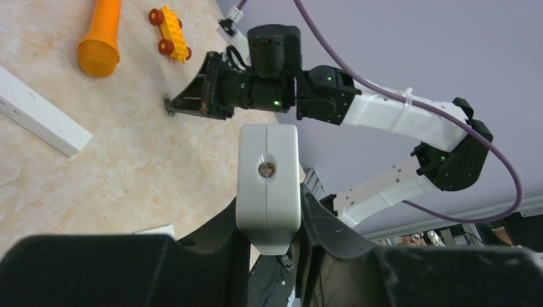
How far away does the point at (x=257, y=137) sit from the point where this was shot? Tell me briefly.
I'd estimate 0.094 m.
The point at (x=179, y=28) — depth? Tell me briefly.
0.541 m from the camera.
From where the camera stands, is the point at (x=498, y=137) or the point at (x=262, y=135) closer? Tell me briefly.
The point at (x=262, y=135) is closest.
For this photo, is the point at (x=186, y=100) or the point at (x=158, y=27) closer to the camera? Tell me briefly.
That would be the point at (x=186, y=100).
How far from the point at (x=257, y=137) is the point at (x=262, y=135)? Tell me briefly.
Approximately 0.002 m.
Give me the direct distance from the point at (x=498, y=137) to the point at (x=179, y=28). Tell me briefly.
Estimated: 0.828 m.
